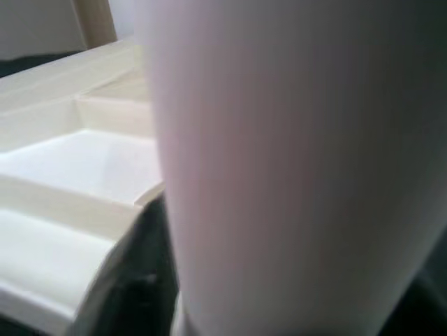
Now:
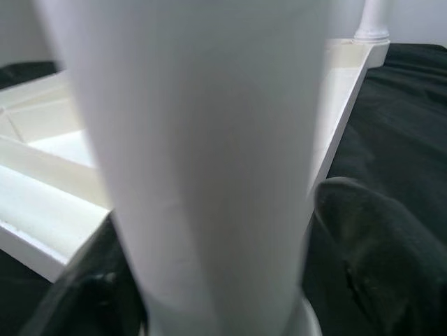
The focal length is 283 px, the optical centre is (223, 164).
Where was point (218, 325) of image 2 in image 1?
out of view
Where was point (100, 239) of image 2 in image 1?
on the gripper
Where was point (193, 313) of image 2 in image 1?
out of view
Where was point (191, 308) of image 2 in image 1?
out of view
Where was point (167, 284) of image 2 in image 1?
out of view
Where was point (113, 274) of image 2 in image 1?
on the gripper
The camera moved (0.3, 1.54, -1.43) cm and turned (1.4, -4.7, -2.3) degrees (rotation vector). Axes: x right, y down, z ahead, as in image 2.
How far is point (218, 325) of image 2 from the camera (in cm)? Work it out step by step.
In image 1: out of view, so can't triangulate
Depth ≈ 6.4 cm
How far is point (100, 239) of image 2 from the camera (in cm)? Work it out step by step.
In image 1: it moves with the camera, so can't triangulate
Depth ≈ 6.3 cm
